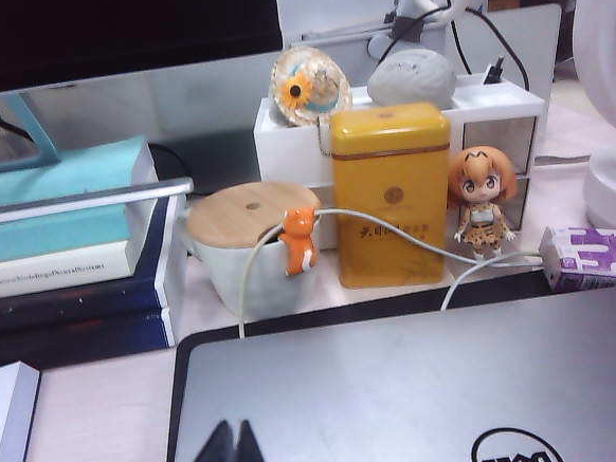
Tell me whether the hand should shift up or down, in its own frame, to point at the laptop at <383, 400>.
down
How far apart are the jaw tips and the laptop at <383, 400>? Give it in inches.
6.9
